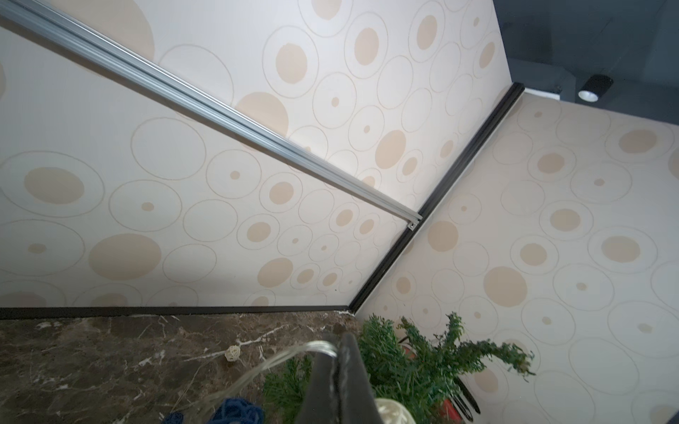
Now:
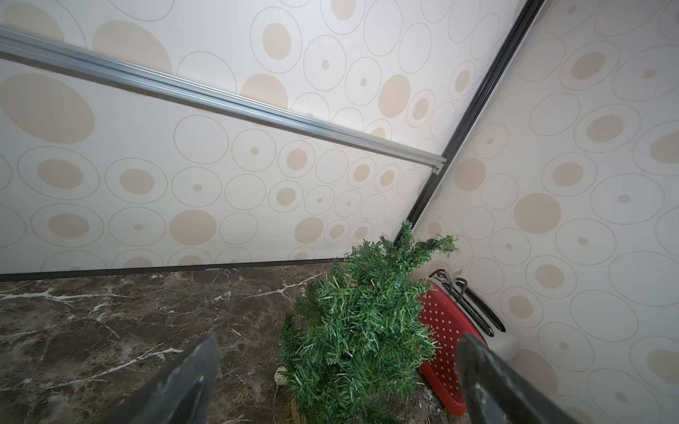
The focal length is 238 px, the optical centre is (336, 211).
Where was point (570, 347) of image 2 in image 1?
out of view
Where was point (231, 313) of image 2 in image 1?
[161, 387]
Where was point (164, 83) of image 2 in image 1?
[139, 69]
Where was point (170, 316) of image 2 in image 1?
[60, 396]
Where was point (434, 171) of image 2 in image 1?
[409, 226]
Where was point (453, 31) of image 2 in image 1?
[449, 104]
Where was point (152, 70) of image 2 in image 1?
[127, 50]
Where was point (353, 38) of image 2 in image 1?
[367, 84]
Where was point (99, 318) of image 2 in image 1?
out of view
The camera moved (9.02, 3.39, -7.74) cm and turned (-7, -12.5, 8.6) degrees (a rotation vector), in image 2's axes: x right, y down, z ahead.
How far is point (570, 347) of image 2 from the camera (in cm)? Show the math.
Match in image 1: out of view, so can't triangulate
Estimated depth: about 57.9 cm
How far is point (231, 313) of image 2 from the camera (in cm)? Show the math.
Match in image 1: (161, 387)
Lens distortion: small, but non-square pixels can throw off triangulation
Estimated depth: about 56.7 cm
